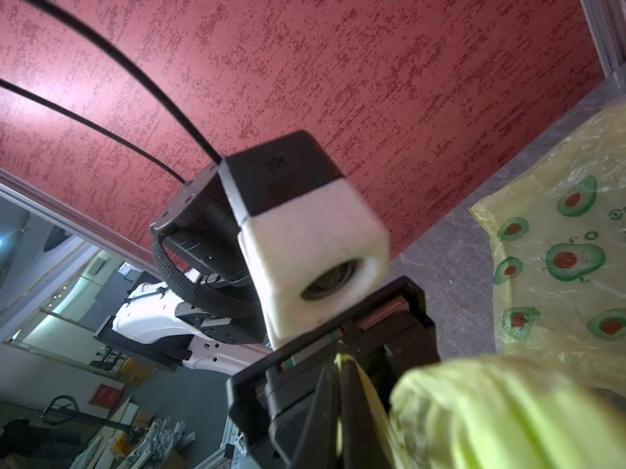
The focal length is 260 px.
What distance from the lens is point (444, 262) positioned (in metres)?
0.539

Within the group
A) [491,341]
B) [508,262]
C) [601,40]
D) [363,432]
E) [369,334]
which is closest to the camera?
[363,432]

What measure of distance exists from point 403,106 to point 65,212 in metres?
0.772

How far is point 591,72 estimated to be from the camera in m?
0.497

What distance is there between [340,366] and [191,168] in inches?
23.28

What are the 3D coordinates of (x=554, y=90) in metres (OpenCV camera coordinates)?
(0.516, -0.285, 0.516)

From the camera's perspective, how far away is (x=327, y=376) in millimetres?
84

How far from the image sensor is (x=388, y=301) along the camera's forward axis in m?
0.136

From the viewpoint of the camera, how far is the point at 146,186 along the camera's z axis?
61.6cm

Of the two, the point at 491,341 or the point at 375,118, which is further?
the point at 375,118

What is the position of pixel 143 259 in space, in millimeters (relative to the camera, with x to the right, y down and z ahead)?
(-417, 57, 691)

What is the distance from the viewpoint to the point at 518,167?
20.26 inches

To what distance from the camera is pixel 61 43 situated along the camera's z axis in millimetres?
479

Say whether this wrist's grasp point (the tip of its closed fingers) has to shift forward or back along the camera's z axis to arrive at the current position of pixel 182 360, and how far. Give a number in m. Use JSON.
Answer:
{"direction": "forward", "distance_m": 0.310}

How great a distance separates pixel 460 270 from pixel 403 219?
207mm

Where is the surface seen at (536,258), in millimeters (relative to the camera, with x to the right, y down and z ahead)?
(357, 36, 394)

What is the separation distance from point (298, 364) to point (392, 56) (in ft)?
1.781

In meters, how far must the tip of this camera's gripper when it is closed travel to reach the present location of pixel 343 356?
0.021

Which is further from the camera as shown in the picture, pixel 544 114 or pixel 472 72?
pixel 544 114

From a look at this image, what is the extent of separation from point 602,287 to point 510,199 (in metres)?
0.193

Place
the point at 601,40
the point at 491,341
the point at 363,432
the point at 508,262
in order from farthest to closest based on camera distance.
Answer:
the point at 601,40 > the point at 508,262 > the point at 491,341 > the point at 363,432

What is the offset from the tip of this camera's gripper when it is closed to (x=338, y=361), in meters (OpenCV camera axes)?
(0.003, 0.003, 0.020)

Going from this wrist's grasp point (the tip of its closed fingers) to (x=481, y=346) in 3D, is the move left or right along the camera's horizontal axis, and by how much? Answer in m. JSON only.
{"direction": "right", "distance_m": 0.260}

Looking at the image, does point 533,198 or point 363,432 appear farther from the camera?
point 533,198

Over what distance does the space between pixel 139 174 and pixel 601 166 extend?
844 millimetres

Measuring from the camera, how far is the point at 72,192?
24.46 inches

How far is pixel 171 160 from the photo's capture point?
0.585 meters
